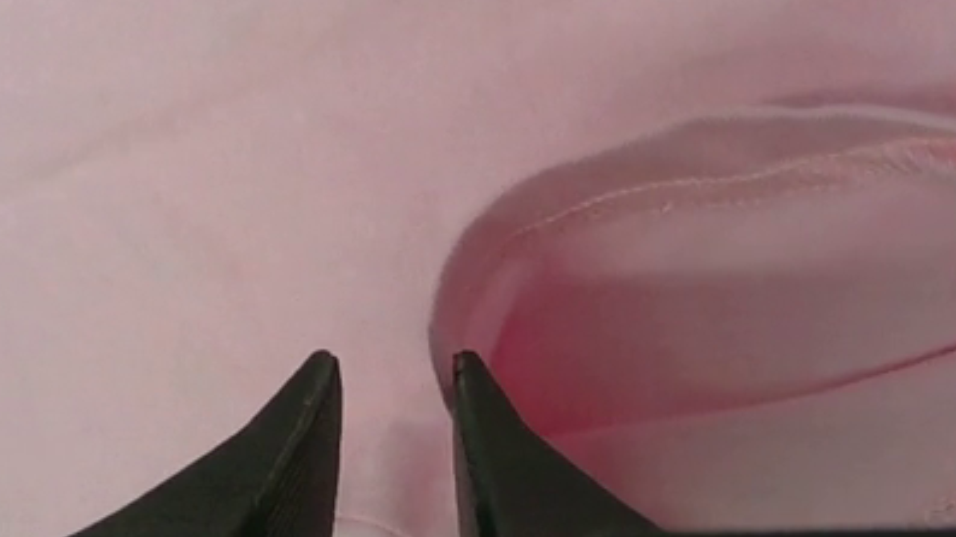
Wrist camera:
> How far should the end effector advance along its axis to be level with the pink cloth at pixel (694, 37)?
5.3 centimetres
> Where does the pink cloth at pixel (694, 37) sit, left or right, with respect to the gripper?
right
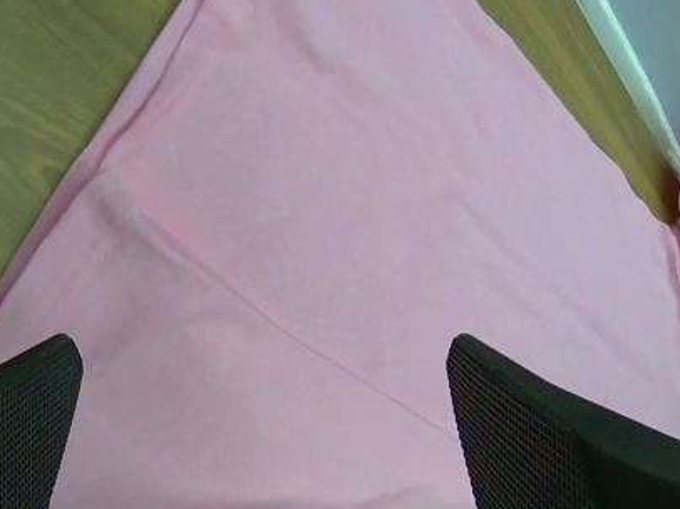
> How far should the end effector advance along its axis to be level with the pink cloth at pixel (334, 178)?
16.1 centimetres
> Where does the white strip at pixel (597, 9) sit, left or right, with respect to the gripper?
right
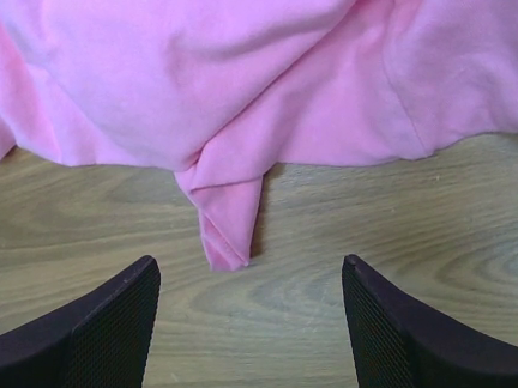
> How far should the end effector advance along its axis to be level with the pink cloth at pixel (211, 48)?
8.6 centimetres
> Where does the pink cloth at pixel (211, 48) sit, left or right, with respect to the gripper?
left
